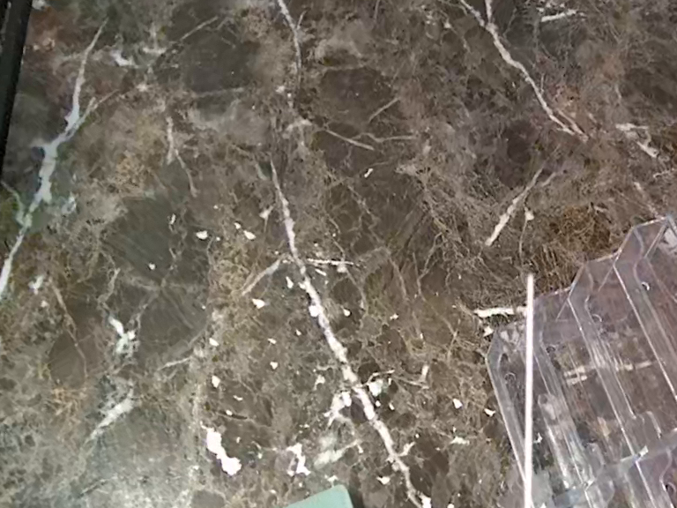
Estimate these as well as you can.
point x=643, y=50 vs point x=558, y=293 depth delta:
14.2 centimetres
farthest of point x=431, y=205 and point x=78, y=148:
point x=78, y=148
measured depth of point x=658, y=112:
46.7 centimetres
